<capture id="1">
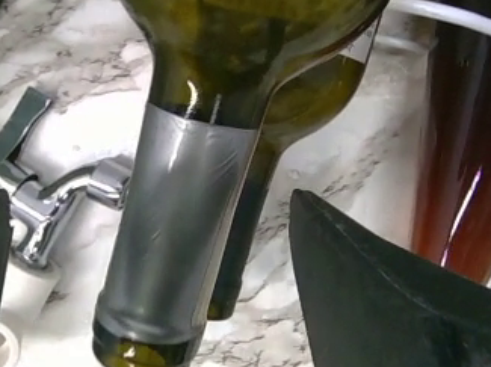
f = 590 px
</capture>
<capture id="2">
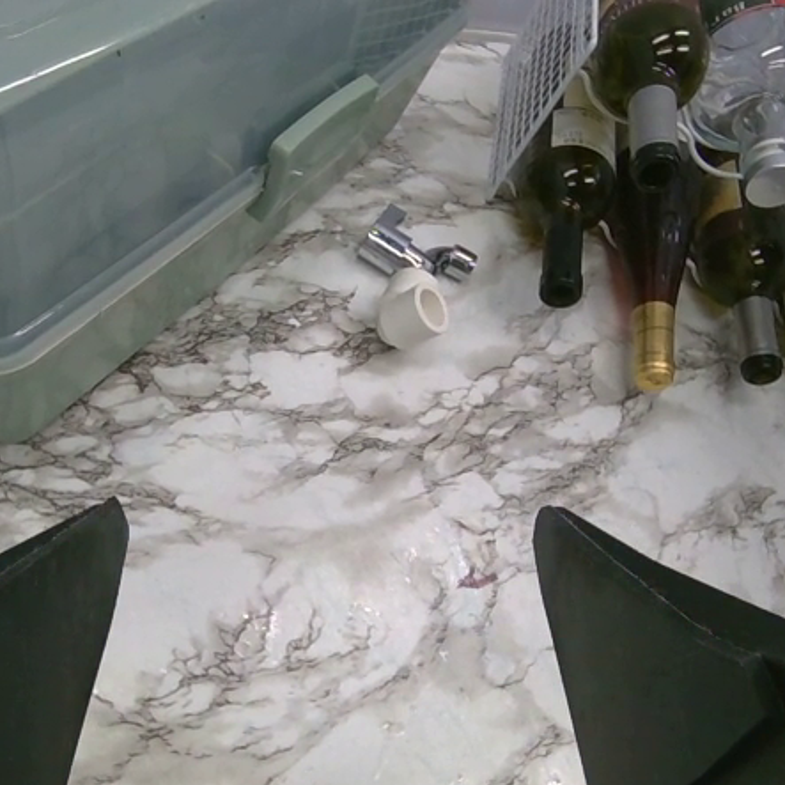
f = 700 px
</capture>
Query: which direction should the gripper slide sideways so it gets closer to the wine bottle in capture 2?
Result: right
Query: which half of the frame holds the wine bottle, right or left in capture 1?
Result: right
